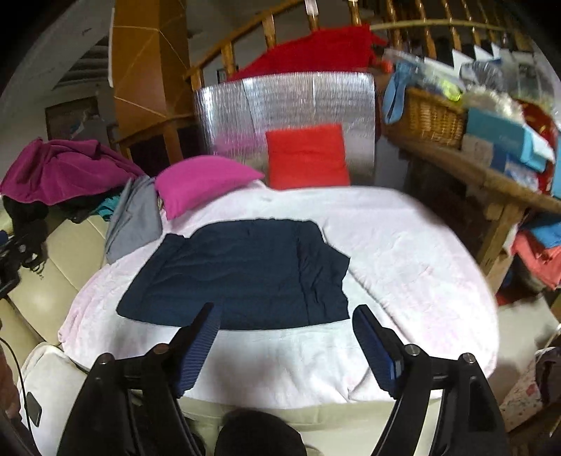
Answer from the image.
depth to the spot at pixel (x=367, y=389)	0.285 metres
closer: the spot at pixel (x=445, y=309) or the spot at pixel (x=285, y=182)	the spot at pixel (x=445, y=309)
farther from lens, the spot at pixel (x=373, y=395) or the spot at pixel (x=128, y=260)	the spot at pixel (x=128, y=260)
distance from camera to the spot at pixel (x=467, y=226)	0.731 metres
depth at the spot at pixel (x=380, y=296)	0.419 metres
